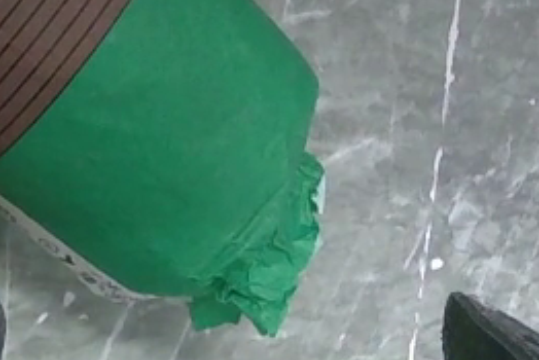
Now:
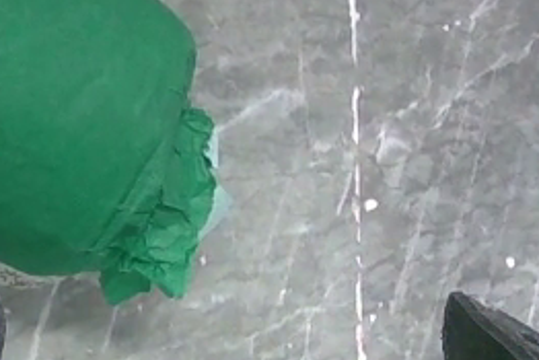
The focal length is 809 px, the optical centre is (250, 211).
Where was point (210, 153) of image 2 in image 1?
[318, 198]
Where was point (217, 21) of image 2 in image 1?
[322, 63]
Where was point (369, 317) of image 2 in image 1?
out of view
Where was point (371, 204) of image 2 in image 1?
[437, 263]
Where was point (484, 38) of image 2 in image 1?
out of view
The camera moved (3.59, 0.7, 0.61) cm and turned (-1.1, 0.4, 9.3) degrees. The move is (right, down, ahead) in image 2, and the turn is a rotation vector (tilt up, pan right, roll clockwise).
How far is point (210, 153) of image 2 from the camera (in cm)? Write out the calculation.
Same point in image 1: (318, 198)
Lens distortion: small
Without the rotation = (318, 198) rotated by (1.1, -0.4, -9.3) degrees = (308, 172)
Shift in x = 308 − 210 = 98 px
Pixels from centre = 308 − 250 = 58 px
Depth = (focal length × move right − pixels from centre × move ahead) ÷ shift = (809 × 3.59 − 58 × 0.61) ÷ 98 = (2904.31 − 35.38) ÷ 98 = 2868.93 ÷ 98 = 29.3 cm
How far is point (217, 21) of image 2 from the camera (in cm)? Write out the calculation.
Same point in image 1: (322, 63)
Lens distortion: small
Without the rotation = (322, 63) rotated by (1.1, -0.4, -9.3) degrees = (290, 38)
Shift in x = 290 − 217 = 73 px
Pixels from centre = 290 − 250 = 40 px
Depth = (focal length × move right − pixels from centre × move ahead) ÷ shift = (809 × 3.59 − 40 × 0.61) ÷ 73 = (2904.31 − 24.4) ÷ 73 = 2879.91 ÷ 73 = 39.5 cm
